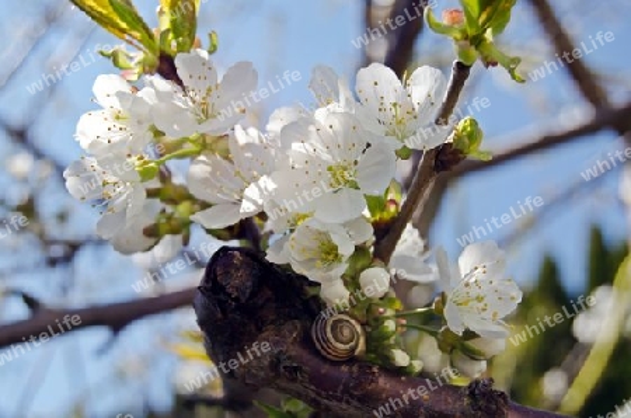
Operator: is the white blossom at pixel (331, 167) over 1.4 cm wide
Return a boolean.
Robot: True
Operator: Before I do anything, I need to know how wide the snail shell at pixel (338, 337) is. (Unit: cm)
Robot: 1.4 cm.
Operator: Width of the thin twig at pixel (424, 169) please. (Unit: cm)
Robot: 0.5 cm.
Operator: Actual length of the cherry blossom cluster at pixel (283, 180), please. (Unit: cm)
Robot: 12.2 cm.
